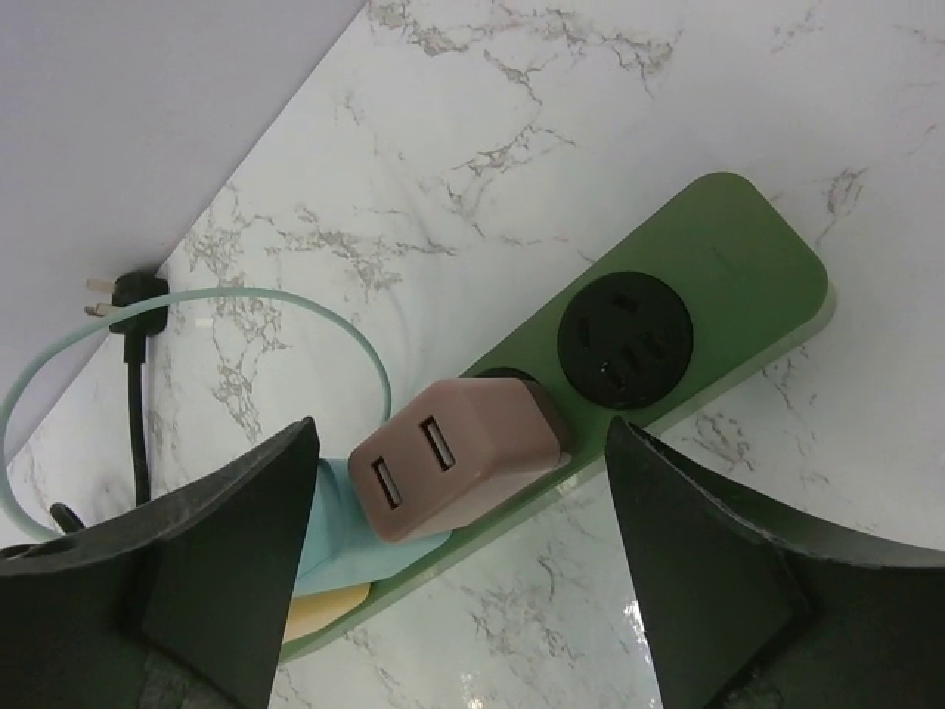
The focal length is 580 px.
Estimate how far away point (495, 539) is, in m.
0.21
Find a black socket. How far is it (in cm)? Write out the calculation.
Position in the image: (625, 328)
Edges: (624, 272), (624, 408)
Apparent size = 408 − 272 = 136 px
Actual size ≈ 3.5 cm
Depth = focal length × actual size / apparent size = 580 × 3.5 / 136 = 14.9 cm
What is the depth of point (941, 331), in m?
0.14
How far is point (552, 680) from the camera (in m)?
0.19
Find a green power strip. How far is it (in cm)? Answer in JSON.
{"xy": [753, 287], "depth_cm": 13.6}
